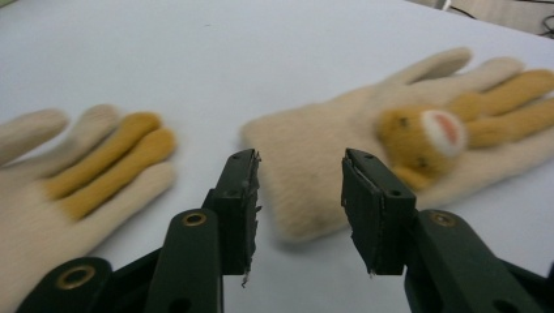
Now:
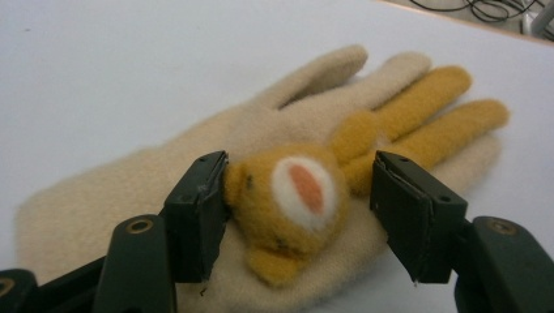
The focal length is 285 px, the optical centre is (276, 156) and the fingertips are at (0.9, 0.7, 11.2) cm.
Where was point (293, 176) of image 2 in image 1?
[439, 120]
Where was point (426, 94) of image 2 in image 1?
[520, 87]
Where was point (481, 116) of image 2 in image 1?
out of view
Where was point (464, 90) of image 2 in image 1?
[552, 88]
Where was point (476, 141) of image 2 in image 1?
out of view
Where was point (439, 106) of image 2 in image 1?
[531, 96]
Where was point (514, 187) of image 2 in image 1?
out of view
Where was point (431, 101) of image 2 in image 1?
[524, 92]
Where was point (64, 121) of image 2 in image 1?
[243, 84]
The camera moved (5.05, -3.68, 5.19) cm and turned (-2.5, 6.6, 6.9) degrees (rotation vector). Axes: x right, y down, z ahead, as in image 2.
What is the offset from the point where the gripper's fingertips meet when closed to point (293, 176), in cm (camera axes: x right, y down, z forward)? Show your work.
Same point in image 1: (439, 120)
Lens distortion: small
Without the rotation = (439, 120) rotated by (2.5, -6.6, -6.9) degrees = (393, 93)
Parallax in x = 393 − 293 = 100 px
Pixels from centre = 393 − 276 = 117 px
Depth = (focal length × move right − pixels from centre × move ahead) ÷ parallax = (285 × 5.05 − 117 × 5.19) ÷ 100 = (1439.25 − 607.23) ÷ 100 = 832.02 ÷ 100 = 8.3 cm
Right of the camera = (x − centre x) × depth ÷ focal length = (293 − 276) × 8.3 ÷ 285 = 0.5 cm
Down from the camera = (y − centre y) × depth ÷ focal length = (176 − 156) × 8.3 ÷ 285 = 0.6 cm
Offset = (right, down, depth) − fingertips = (0.5, 0.6, 8.3) − (0.9, 0.7, 11.2) = (-0.4, -0.1, -2.9) cm
Would the fingertips close on that exact spot? maybe
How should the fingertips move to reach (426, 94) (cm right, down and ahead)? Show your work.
Same point in image 1: (520, 87)
Lens distortion: small
Without the rotation = (520, 87) rotated by (2.5, -6.6, -6.9) degrees = (461, 55)
Parallax in y = 55 − 94 = -39 px
Pixels from centre = 55 − 156 = -101 px
Depth = (focal length × move down − pixels from centre × move ahead) ÷ parallax = (285 × (-3.68) − (-101) × 5.19) ÷ (-39) = (-1048.8 − (-524.19)) ÷ (-39) = -524.61 ÷ (-39) = 13.5 cm
Right of the camera = (x − centre x) × depth ÷ focal length = (426 − 276) × 13.5 ÷ 285 = 7.1 cm
Down from the camera = (y − centre y) × depth ÷ focal length = (94 − 156) × 13.5 ÷ 285 = -2.9 cm
Offset = (right, down, depth) − fingertips = (7.1, -2.9, 13.5) − (0.9, 0.7, 11.2) = (6.2, -3.6, 2.3) cm
Would the fingertips close on that exact spot? no
